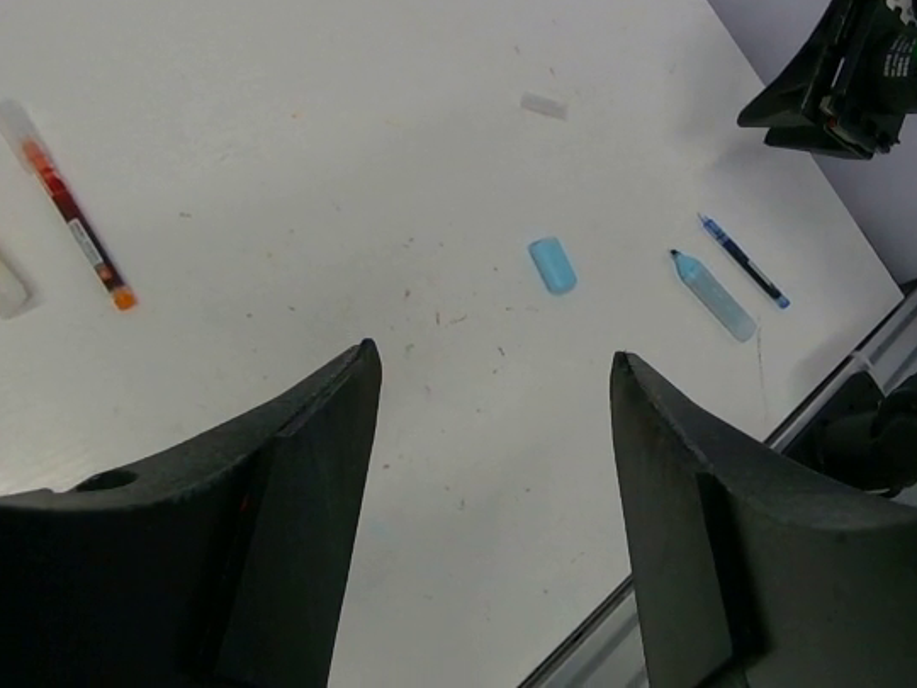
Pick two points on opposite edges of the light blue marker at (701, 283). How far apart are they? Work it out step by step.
True span ~ 10.5 cm
Opposite edges: (671, 250), (751, 336)
Span in pixels = sqrt((751 - 671)**2 + (336 - 250)**2) = 117 px
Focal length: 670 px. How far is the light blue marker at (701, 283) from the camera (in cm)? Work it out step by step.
Depth = focal length * true span / span in pixels = 670 * 10.5 / 117 = 60.1 cm
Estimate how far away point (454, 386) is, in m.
0.454
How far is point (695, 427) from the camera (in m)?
0.099
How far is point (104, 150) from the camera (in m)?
0.404
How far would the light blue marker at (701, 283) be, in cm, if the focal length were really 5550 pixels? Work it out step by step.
Depth = focal length * true span / span in pixels = 5550 * 10.5 / 117 = 498.1 cm
